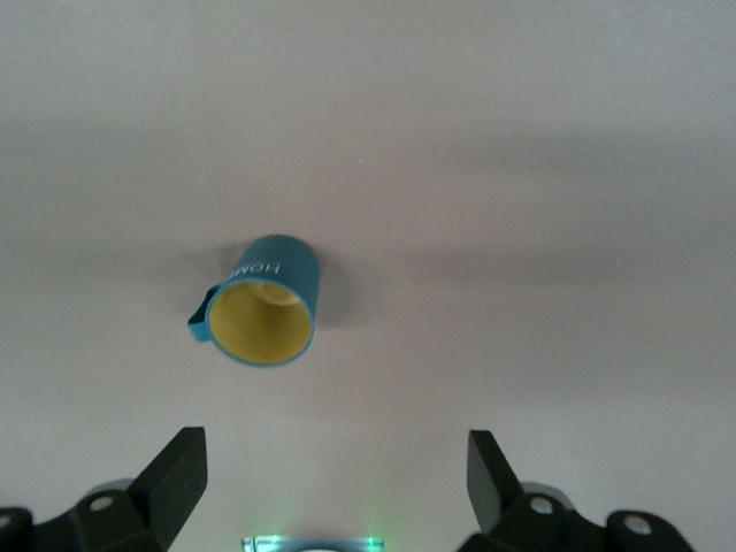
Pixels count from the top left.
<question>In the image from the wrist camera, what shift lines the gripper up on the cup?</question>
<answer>Correction is 8.9 cm left and 0.1 cm up.</answer>
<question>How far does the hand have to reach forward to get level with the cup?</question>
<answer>27.5 cm forward.</answer>
